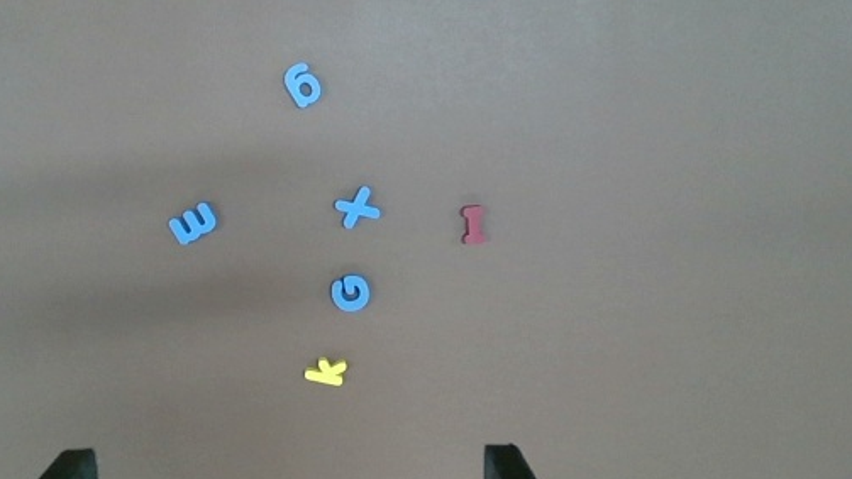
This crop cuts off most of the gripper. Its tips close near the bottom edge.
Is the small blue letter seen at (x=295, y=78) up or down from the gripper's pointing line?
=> up
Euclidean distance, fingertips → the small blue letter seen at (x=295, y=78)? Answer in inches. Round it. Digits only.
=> 16
